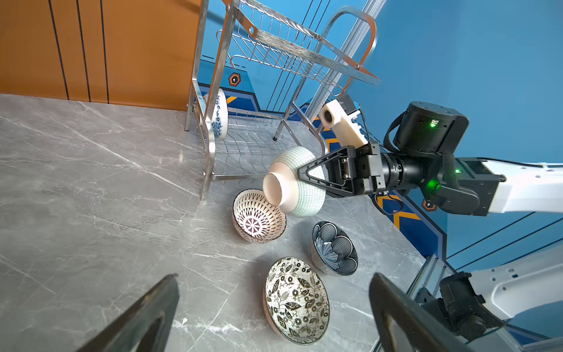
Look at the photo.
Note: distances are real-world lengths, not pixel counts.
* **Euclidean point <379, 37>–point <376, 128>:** 0.317 meters.
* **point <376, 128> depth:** 0.789 meters.
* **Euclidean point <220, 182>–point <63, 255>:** 0.269 meters.
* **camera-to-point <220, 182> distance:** 0.469 meters.
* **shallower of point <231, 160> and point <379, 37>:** Point <231, 160>.
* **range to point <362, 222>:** 0.618 meters.
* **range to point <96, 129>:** 0.416 meters.
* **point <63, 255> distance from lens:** 0.262 meters.
